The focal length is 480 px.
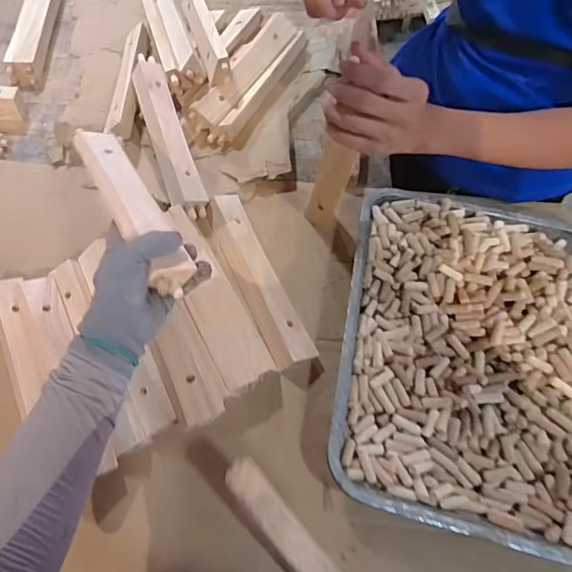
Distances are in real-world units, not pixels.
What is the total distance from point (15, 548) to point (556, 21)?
72.4 centimetres

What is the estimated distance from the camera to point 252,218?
0.673 meters

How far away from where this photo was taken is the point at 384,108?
44.6cm

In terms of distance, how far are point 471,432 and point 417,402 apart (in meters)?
0.058

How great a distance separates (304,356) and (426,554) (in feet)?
0.727

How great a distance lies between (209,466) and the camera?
523 mm

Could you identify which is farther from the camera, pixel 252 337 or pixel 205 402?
pixel 252 337

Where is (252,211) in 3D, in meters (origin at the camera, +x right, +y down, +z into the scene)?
(-0.054, -0.106, 0.675)

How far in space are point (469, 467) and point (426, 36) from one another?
0.567m

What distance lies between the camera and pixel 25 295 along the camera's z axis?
0.533m

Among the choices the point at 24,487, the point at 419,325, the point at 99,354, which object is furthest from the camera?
the point at 419,325

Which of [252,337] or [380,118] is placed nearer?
[380,118]

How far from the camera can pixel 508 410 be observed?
1.877 ft

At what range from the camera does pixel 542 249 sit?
0.657 metres

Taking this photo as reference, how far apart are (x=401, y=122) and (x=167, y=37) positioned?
1.530ft

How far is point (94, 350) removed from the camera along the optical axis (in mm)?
356

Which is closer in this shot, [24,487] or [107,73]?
[24,487]

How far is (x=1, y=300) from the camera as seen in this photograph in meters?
0.534

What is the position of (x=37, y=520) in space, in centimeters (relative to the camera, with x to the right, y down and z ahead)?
(-17.0, 15.9, 30.7)

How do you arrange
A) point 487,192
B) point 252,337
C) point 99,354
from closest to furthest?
point 99,354 < point 252,337 < point 487,192

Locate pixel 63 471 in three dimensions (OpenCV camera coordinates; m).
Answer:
(-0.160, 0.131, 0.325)

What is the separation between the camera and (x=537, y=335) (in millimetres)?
604

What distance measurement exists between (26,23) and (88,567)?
0.817 m
